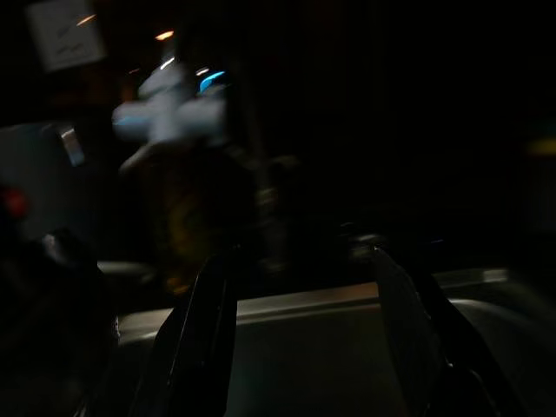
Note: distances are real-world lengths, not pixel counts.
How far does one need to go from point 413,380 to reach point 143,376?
2.24 inches

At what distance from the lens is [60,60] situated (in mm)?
451

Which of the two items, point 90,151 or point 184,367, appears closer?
point 184,367

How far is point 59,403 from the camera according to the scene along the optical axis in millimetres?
329

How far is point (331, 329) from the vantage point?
383 millimetres

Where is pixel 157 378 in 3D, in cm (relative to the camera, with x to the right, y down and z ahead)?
(-2.1, 3.2, 6.1)

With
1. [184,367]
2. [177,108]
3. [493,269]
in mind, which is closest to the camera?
[184,367]

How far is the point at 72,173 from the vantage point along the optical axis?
0.368 meters

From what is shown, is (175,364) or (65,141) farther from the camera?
(65,141)

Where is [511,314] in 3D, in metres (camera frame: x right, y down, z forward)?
(0.242, 0.120, 0.357)

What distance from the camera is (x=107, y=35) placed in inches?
17.16

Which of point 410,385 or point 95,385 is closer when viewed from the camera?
point 410,385

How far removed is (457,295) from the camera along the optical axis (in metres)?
0.385

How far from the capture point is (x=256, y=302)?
0.415 metres

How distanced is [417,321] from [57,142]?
15.29 inches

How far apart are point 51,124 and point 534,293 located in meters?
0.533

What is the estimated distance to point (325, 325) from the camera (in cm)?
38.6

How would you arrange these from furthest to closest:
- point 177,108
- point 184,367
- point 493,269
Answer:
1. point 493,269
2. point 177,108
3. point 184,367

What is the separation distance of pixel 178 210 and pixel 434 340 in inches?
13.69

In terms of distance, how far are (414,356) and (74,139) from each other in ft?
1.249

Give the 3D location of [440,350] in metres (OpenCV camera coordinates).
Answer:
(0.032, 0.029, 0.067)

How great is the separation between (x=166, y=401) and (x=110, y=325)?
0.419 metres

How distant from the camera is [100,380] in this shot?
36.6 centimetres
